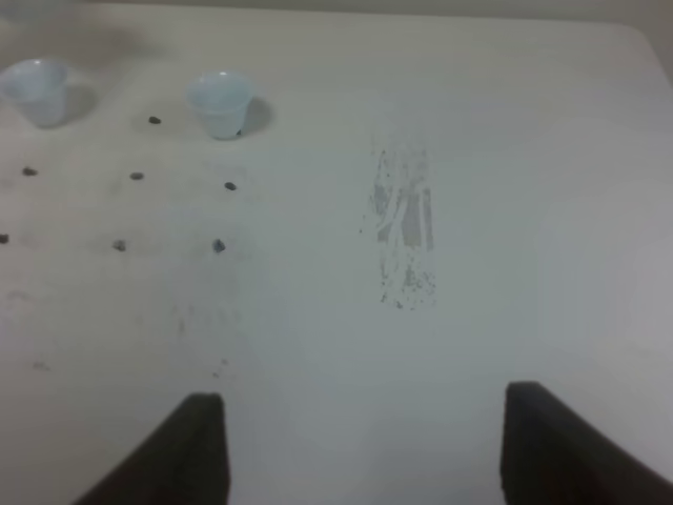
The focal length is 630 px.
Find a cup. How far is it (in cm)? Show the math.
Location: (221, 95)
Edge pixels: (186, 94), (246, 112)
Size in pixels = √((246 − 186)² + (112 − 94)²) = 63 px
Actual size ≈ 5.2 cm
Depth = focal length × actual size ÷ size in pixels = 630 × 5.2 ÷ 63 = 52.0 cm
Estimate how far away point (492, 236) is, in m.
0.490
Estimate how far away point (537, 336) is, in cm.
43.3
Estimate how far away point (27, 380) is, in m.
0.402
